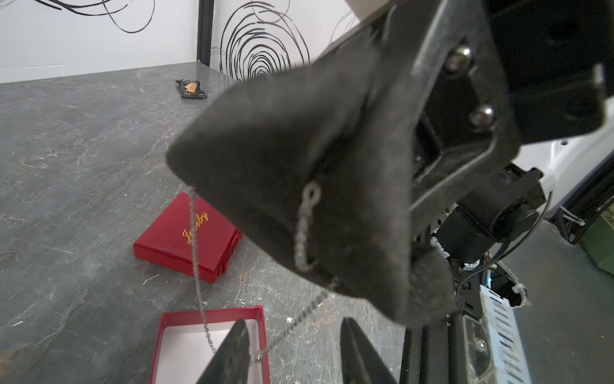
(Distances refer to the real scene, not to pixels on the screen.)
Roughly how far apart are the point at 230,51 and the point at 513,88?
82.2 centimetres

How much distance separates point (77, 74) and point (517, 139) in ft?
2.42

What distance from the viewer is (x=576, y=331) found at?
1.212 ft

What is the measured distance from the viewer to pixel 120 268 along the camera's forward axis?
24.3 centimetres

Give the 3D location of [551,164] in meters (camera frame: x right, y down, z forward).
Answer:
(0.263, -0.029, 0.290)

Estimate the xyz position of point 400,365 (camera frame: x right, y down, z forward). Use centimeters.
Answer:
(9.0, 15.8, 26.1)

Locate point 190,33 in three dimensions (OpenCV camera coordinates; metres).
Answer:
(-0.343, -0.434, 0.716)

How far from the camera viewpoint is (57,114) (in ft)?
1.24

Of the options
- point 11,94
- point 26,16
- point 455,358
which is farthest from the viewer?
point 26,16

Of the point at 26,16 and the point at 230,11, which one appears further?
the point at 230,11

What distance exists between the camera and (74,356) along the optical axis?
18.7 cm

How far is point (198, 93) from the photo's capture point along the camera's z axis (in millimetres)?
554

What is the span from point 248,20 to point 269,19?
0.07m

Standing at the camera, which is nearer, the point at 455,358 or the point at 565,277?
the point at 455,358

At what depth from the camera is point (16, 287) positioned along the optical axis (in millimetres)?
205

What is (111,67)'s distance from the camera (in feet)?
1.86

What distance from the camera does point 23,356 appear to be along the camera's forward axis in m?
0.18

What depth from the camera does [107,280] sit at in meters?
0.23

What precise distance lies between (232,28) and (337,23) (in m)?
0.32

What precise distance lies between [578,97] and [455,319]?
30.1 cm

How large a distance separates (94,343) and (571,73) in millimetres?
314

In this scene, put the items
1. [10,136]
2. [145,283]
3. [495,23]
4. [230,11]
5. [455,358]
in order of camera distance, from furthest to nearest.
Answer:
[230,11] → [10,136] → [455,358] → [145,283] → [495,23]
